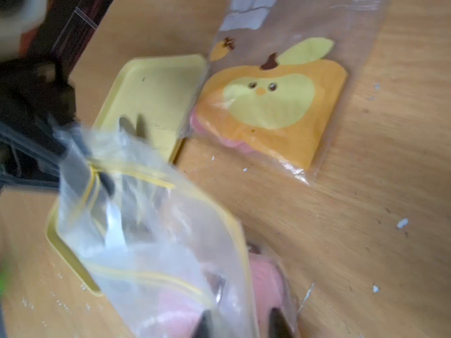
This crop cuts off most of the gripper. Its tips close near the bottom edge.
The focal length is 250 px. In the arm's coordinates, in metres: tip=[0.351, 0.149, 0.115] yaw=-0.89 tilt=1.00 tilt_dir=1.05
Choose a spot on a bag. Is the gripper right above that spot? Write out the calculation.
Bag: at (304, 17)
Where the gripper would land: (309, 316)
Gap right in the image ≈ 0.029 m
Gap up in the image ≈ 0.261 m
Image right, in the arm's axes = (cos(yaw), sin(yaw)) = (cos(-0.89), sin(-0.89)) = (0.629, -0.777)
Image up, in the arm's axes = (-sin(yaw), cos(yaw)) = (0.777, 0.629)
Move = gap right × image right + gap up × image up = 0.029 × (0.629, -0.777) + 0.261 × (0.777, 0.629) = (0.221, 0.142) m
New position = tip + move = (0.351, 0.149) + (0.221, 0.142) = (0.572, 0.291) m
Distance to move = √(0.221² + 0.142²) = 0.263 m
Lined up (within 0.02 m)? 0.263 ≥ 0.02, so no
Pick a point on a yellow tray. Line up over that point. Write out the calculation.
Yellow tray: at (154, 90)
Where the gripper would land: (309, 316)
Gap right in the image ≈ -0.201 m
Gap up in the image ≈ 0.282 m
Image right, in the arm's axes = (cos(yaw), sin(yaw)) = (cos(-0.89), sin(-0.89)) = (0.629, -0.777)
Image up, in the arm's axes = (-sin(yaw), cos(yaw)) = (0.777, 0.629)
Move = gap right × image right + gap up × image up = -0.201 × (0.629, -0.777) + 0.282 × (0.777, 0.629) = (0.093, 0.334) m
New position = tip + move = (0.351, 0.149) + (0.093, 0.334) = (0.444, 0.483) m
Distance to move = √(0.093² + 0.334²) = 0.347 m
Lined up already (within 0.02 m)? 0.347 ≥ 0.02, so no
